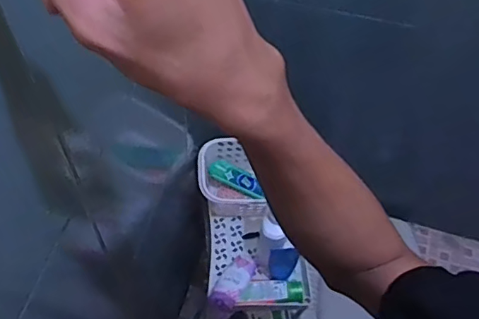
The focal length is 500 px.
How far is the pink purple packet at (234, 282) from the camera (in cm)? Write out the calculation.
Endpoints: (249, 257), (216, 308)
Physical size ≈ 12.1 cm
Size in pixels = √((249 − 216)² + (308 − 257)²) = 61 px
Distance = focal length × physical size ÷ size in pixels = 500 × 12.1 ÷ 61 = 99.2 cm
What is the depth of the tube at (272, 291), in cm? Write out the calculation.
Endpoints: (241, 293), (305, 293)
Physical size ≈ 12.8 cm
Size in pixels = 305 − 241 = 64 px
Distance = focal length × physical size ÷ size in pixels = 500 × 12.8 ÷ 64 = 100.0 cm
